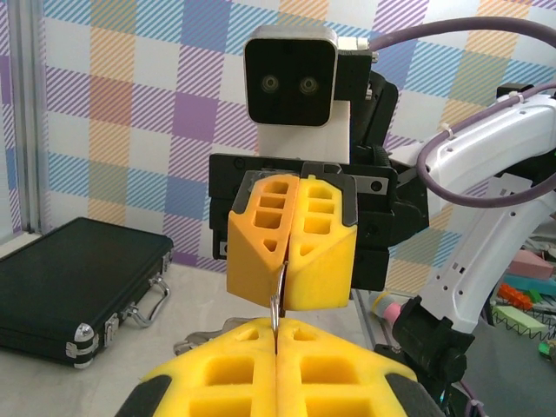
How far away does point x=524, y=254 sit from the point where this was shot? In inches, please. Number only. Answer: 34.7
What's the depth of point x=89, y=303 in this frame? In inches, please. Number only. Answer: 17.9
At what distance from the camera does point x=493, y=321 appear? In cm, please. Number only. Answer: 71.4
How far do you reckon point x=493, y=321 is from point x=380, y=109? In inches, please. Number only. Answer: 26.6
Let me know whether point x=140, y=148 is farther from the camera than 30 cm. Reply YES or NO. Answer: YES.
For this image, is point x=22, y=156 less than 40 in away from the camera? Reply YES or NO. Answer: YES.
